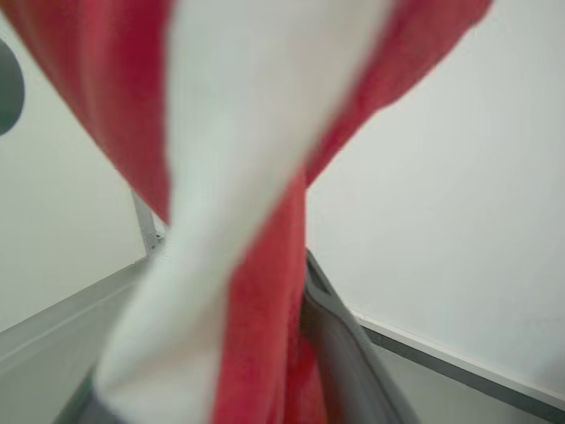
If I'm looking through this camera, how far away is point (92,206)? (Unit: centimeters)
63.8 centimeters.
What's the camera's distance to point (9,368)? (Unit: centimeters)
Close to 48.3 centimeters.
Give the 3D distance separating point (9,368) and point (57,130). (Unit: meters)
That's roughly 0.499 meters.
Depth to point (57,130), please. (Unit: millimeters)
Roughly 530 millimeters.
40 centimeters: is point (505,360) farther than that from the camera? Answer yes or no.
Yes.
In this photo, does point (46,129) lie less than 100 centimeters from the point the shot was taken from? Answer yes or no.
Yes.
